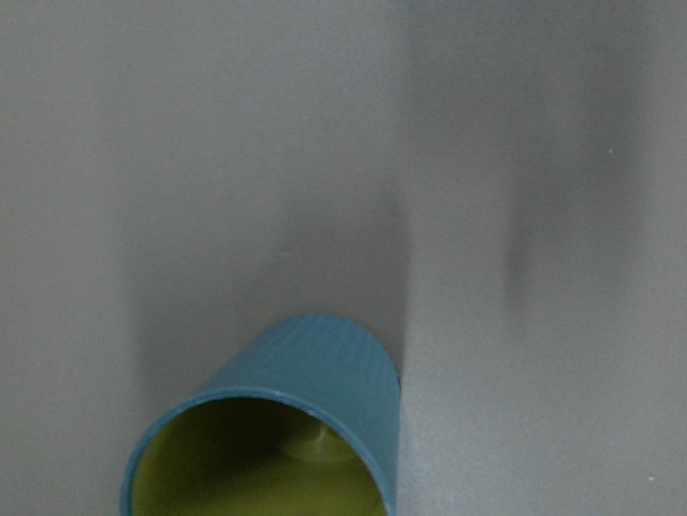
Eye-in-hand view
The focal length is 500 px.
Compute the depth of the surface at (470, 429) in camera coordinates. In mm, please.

230mm

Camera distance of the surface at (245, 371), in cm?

15.3cm

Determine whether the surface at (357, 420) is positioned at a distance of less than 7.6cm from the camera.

no

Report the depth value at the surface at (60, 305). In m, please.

0.250m

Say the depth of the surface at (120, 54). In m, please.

0.228m

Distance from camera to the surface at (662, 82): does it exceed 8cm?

yes

